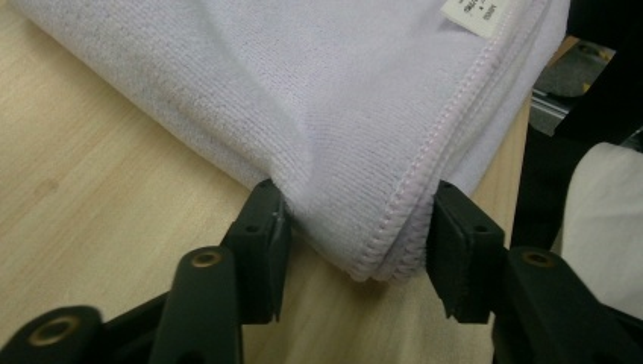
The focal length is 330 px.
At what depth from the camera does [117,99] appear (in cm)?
12.6

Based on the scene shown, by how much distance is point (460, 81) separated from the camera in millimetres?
103

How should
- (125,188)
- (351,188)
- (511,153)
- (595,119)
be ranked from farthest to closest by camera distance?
(595,119) → (511,153) → (125,188) → (351,188)

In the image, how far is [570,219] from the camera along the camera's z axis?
193 mm

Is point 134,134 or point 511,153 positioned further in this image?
point 511,153

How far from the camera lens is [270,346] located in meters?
0.11

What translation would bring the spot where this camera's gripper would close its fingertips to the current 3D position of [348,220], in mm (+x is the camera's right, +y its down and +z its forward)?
(-3, 3, -28)

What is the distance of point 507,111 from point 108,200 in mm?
156

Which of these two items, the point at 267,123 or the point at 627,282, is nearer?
the point at 267,123

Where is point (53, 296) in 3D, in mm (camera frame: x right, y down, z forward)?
(-77, 33, 94)

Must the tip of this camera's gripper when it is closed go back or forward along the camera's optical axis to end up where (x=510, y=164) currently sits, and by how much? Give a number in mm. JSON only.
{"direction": "forward", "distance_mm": 41}

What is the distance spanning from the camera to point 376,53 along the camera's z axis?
13.4cm

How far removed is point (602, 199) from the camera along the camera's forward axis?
20.0 centimetres

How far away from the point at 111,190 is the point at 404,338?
0.11 m

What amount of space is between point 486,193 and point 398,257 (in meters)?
0.08

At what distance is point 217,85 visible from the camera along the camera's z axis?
0.309ft

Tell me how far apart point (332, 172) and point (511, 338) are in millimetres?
54

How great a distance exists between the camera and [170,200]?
112mm

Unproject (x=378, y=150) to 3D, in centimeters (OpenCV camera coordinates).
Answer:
(1.5, -0.9, 9.0)

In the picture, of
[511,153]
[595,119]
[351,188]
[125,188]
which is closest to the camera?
[351,188]

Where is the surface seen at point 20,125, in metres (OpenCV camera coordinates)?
(-0.106, -0.020, 0.114)

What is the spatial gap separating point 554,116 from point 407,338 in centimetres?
119.1

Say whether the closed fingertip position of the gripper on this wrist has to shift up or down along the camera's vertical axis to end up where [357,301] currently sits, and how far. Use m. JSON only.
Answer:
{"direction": "down", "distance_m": 0.035}

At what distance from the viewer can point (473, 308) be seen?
0.238ft

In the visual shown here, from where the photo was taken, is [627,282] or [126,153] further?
[627,282]

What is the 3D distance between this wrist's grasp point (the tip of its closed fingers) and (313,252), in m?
0.02
